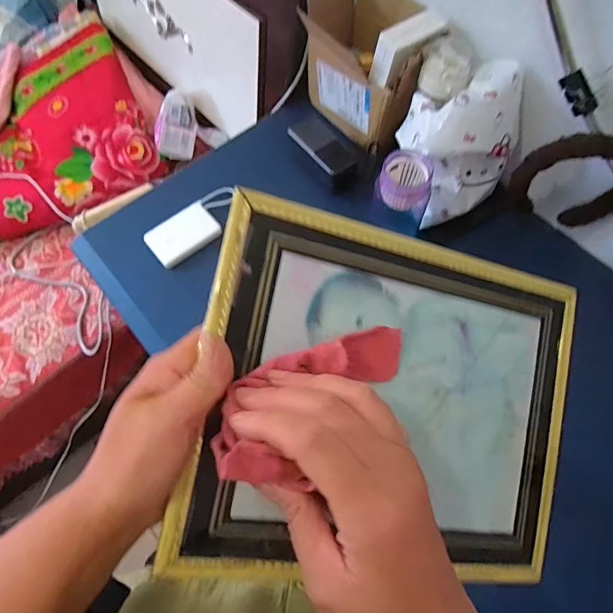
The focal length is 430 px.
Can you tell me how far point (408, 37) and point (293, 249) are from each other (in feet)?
1.680

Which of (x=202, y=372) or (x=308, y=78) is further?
(x=308, y=78)

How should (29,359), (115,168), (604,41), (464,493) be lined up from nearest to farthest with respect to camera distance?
(464,493) < (604,41) < (29,359) < (115,168)

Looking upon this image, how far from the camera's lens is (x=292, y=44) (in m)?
0.783

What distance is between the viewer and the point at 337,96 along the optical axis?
0.753 meters

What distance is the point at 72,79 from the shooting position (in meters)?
1.136

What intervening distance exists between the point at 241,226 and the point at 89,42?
50.84 inches

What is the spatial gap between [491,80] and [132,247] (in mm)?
581

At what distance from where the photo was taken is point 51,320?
3.185 feet

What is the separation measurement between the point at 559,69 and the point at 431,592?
605 millimetres

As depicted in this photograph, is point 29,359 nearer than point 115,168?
Yes

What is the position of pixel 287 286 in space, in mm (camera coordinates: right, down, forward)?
(-11, -12, 245)

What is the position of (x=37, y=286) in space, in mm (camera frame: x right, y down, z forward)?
(-639, -47, 1021)

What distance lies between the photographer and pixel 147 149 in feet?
3.496

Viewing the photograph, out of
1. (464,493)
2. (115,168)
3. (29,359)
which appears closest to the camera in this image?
(464,493)

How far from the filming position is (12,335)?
3.143 ft

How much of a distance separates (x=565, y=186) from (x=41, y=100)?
1.282 meters

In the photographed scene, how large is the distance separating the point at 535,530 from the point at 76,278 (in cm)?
102.7

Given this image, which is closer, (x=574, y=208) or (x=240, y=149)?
(x=574, y=208)

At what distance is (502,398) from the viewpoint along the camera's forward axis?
293 mm

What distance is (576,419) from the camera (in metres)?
0.744

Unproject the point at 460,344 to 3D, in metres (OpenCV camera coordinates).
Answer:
(0.101, 0.025, 0.281)

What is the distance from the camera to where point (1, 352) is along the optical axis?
36.94 inches
